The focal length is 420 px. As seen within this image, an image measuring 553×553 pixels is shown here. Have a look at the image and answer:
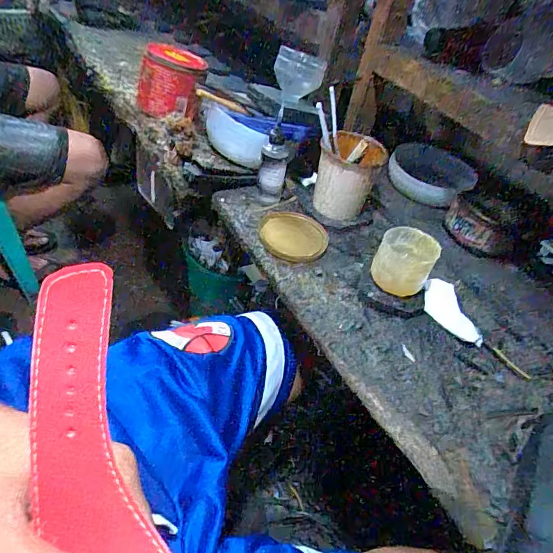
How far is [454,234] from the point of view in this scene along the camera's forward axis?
0.596 m

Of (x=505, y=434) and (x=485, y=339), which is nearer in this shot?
(x=505, y=434)

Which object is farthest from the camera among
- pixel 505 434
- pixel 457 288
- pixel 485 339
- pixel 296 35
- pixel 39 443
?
pixel 296 35

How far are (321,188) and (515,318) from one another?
0.304 m

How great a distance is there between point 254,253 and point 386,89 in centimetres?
30.6

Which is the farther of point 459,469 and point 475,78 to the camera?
point 475,78

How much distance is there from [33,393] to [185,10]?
3.634 ft

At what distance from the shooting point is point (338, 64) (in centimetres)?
60.3

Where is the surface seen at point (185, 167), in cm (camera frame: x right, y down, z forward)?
(-13.2, -15.8, 60.6)

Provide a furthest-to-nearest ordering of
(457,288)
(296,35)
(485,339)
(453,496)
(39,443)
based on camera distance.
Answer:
(296,35)
(457,288)
(485,339)
(453,496)
(39,443)

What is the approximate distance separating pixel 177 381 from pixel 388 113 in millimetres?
483

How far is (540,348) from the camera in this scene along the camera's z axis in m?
0.492

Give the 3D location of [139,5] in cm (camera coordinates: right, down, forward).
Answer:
(-40.4, -80.0, 123.2)

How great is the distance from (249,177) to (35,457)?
1.762 feet

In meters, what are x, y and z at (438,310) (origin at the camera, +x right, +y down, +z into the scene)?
(0.201, 0.042, 0.519)

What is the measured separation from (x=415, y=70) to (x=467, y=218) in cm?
21.3

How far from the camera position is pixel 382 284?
0.515m

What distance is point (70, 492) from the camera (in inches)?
6.71

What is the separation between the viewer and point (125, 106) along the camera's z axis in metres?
0.747

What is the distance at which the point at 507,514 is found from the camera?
0.355 m

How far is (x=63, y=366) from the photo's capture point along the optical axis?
0.178 meters

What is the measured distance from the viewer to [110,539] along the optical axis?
0.169 meters
